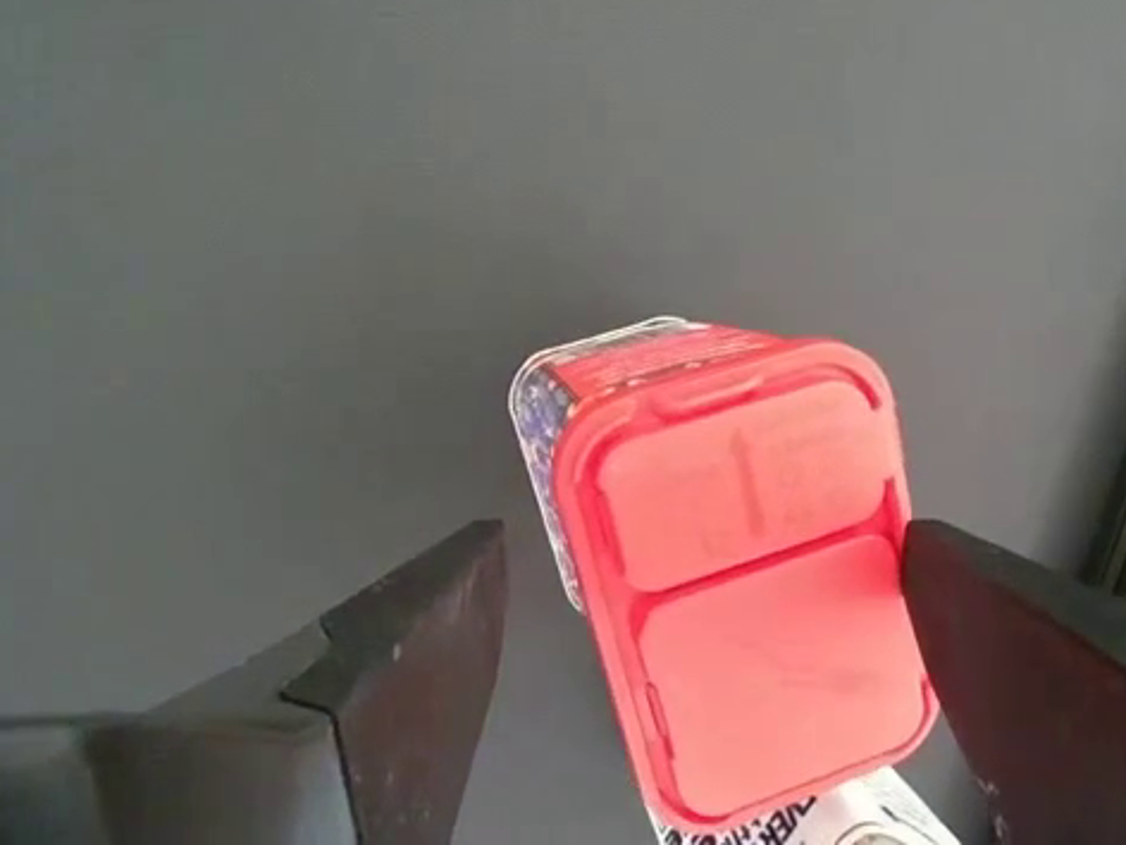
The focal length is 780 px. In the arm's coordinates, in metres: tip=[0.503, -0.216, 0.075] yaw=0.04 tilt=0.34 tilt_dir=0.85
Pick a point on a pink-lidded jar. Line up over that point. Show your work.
Pink-lidded jar: at (745, 593)
Going straight down, the gripper lands at: (703, 551)
Gap right in the image ≈ 0.003 m
Gap up in the image ≈ -0.004 m
Image right, in the arm's axes = (cos(yaw), sin(yaw)) = (cos(0.04), sin(0.04)) = (0.999, 0.040)
Image up, in the arm's axes = (-sin(yaw), cos(yaw)) = (-0.040, 0.999)
Move = gap right · image right + gap up · image up = 0.003 · (0.999, 0.040) + (-0.004) · (-0.040, 0.999) = (0.003, -0.004) m
New position = tip + move = (0.503, -0.216) + (0.003, -0.004) = (0.506, -0.220) m
Length of the move = √(0.003² + (-0.004)²) = 0.005 m
Already lined up (within 0.02 m)? 0.005 < 0.02, so yes
